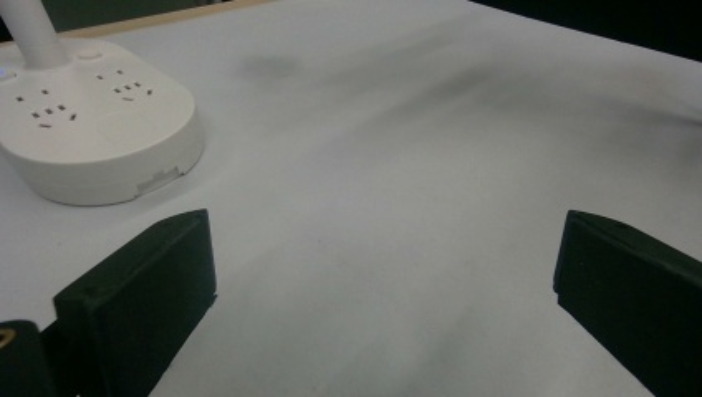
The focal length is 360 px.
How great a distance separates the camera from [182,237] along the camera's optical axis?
7.5 centimetres

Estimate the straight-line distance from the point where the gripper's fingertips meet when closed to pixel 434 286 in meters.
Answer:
0.077

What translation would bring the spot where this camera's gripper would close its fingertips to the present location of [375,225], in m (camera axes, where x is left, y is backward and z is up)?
(-0.004, -0.087, -0.008)

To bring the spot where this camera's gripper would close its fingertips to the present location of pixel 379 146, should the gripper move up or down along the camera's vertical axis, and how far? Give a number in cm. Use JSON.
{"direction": "up", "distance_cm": 4.5}

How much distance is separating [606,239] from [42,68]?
312 millimetres

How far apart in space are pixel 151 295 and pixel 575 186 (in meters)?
0.258

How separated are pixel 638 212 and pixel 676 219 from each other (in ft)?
0.074

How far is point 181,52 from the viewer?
34.0cm

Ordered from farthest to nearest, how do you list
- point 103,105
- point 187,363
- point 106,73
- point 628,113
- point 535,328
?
point 628,113 → point 106,73 → point 103,105 → point 535,328 → point 187,363

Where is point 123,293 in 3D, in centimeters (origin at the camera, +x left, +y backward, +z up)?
(3.8, -5.9, -1.6)

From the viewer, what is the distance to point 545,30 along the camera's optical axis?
46.7cm

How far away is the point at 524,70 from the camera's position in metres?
0.371

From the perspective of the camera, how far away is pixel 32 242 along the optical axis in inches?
6.84

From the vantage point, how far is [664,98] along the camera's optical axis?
350mm

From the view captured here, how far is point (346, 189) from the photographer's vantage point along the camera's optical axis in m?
0.220

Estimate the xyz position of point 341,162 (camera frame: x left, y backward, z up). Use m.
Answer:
(0.006, -0.238, 0.024)

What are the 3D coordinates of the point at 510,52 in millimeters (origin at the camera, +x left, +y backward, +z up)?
(-181, -405, 166)

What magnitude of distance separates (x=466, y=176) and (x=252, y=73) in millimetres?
206

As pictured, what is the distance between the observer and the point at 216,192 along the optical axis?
0.208 m

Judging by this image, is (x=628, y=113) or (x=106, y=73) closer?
(x=106, y=73)

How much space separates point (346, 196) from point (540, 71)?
28.5 cm

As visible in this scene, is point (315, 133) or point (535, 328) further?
point (315, 133)

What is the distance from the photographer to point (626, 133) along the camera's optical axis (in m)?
0.296

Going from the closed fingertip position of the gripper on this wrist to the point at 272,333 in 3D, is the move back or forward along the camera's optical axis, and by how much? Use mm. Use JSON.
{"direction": "forward", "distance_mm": 38}

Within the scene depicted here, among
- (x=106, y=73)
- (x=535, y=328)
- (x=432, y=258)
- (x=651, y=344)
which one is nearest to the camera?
(x=651, y=344)

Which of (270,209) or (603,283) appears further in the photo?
(270,209)

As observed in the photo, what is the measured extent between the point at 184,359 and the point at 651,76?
501 millimetres
